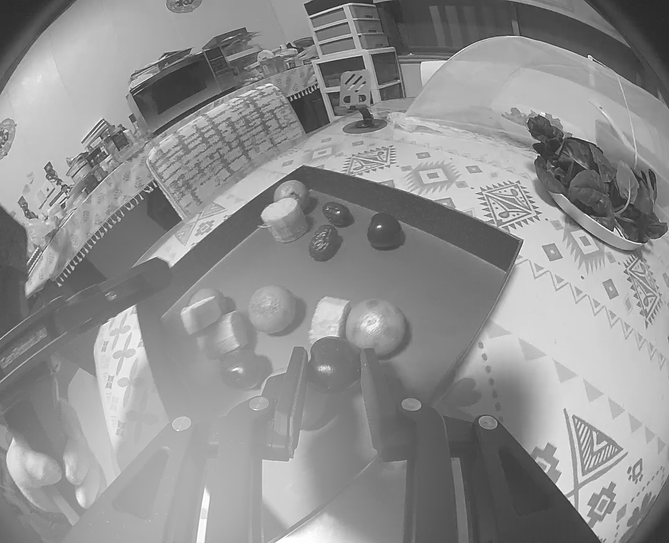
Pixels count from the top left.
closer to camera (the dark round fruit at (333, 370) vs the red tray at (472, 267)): the dark round fruit
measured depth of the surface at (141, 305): 0.20 m
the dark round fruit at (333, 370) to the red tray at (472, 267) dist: 0.13 m
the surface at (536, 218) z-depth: 0.18 m
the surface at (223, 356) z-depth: 0.16 m
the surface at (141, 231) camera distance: 1.24 m
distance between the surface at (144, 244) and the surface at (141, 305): 1.50 m
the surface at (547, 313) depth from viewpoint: 0.13 m
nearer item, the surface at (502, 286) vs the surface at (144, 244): the surface at (502, 286)
